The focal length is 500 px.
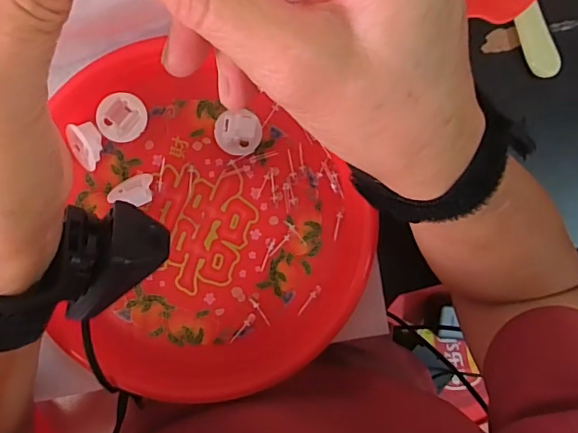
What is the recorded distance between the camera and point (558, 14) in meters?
0.389

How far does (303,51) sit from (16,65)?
0.079 meters

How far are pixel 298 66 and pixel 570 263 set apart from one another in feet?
0.818

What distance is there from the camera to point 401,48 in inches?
5.23

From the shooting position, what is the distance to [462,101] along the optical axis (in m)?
0.150

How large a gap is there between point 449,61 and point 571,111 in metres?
0.312

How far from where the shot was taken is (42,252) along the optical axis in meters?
0.186

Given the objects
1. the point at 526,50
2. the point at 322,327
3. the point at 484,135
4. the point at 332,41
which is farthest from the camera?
the point at 526,50

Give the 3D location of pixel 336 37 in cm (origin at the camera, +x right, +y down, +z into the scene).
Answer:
(1.2, -4.7, 13.2)

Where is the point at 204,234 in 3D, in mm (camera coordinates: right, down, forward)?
(-61, 13, 357)

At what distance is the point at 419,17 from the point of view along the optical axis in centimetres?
13.1

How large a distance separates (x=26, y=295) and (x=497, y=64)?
360mm

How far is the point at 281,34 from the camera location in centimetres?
13.0

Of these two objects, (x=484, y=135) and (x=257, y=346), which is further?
(x=257, y=346)

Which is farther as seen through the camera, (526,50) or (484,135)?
(526,50)

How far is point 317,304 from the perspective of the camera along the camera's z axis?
14.19 inches

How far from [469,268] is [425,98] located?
16.9 centimetres

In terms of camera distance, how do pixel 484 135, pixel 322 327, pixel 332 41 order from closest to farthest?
1. pixel 332 41
2. pixel 484 135
3. pixel 322 327

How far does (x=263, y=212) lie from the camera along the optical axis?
1.182 feet

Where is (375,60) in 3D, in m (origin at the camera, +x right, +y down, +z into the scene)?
(0.023, -0.041, 0.134)

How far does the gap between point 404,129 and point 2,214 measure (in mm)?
124

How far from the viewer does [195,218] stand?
1.164 feet

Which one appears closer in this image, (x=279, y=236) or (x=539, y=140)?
(x=279, y=236)
